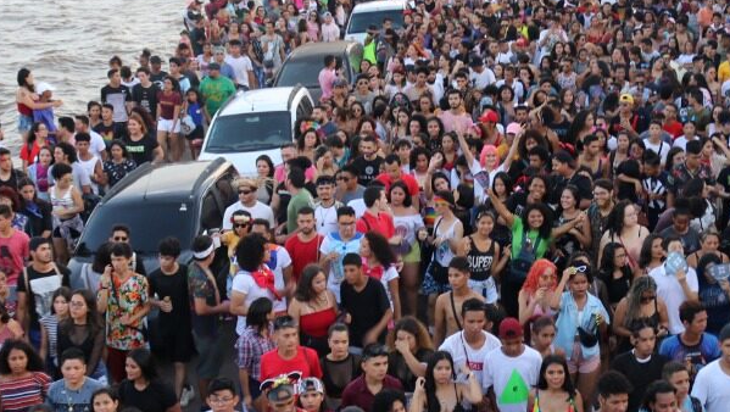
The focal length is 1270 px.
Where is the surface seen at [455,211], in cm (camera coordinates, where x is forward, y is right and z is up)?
(1010, 72, -4)

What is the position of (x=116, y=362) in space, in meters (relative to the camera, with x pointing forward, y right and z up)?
(8.78, -1.64, -1.04)

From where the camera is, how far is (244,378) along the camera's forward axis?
824 centimetres

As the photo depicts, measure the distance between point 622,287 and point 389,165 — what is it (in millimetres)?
3261

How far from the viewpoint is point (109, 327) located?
28.7 feet

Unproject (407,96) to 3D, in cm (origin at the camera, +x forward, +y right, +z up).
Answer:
(1497, 50, 128)

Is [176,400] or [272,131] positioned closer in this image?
[176,400]

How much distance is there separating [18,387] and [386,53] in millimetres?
13050

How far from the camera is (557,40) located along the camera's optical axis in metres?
18.4

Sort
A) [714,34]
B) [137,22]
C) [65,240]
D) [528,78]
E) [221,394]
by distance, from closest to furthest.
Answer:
[221,394] < [65,240] < [528,78] < [714,34] < [137,22]

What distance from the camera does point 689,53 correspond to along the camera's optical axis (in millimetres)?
17638

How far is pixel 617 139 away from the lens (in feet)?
39.0

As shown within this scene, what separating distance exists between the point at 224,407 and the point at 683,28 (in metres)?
13.5

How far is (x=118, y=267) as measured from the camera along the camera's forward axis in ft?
28.5

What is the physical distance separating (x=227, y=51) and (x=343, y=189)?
890cm

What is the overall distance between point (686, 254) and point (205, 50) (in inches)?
450

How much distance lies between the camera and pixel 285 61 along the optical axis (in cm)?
1855

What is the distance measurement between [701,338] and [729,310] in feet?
3.39

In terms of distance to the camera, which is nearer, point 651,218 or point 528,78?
point 651,218

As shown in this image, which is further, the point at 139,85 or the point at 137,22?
the point at 137,22

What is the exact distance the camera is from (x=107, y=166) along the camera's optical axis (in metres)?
13.2

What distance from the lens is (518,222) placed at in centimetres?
940

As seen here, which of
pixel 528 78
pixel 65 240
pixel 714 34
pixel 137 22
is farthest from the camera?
pixel 137 22
